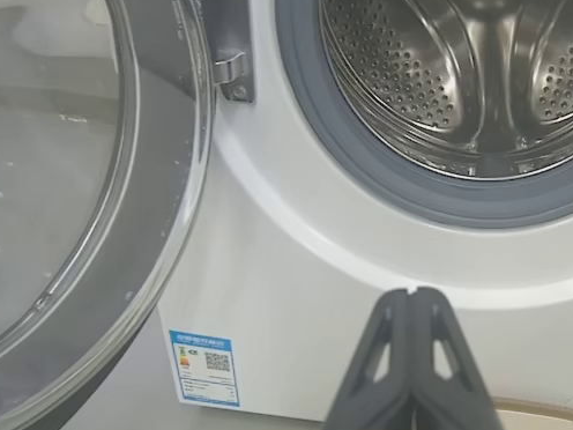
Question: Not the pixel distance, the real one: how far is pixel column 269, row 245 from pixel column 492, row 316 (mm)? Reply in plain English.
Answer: The direct distance between pixel column 269, row 245 and pixel column 492, row 316 works out to 211 mm.

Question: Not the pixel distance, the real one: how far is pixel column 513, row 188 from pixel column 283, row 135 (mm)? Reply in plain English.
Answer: The direct distance between pixel column 513, row 188 and pixel column 283, row 135 works out to 194 mm.

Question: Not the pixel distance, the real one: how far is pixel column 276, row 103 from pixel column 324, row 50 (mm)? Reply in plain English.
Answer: The direct distance between pixel column 276, row 103 and pixel column 324, row 50 works out to 56 mm.

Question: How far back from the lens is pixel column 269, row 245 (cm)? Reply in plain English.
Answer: In camera coordinates, pixel column 269, row 245 has a depth of 52.0 cm.

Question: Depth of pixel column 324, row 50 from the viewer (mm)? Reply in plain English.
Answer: The estimated depth of pixel column 324, row 50 from the camera is 427 mm.

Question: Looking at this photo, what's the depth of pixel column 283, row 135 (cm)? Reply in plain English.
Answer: Pixel column 283, row 135 sits 47.0 cm from the camera.

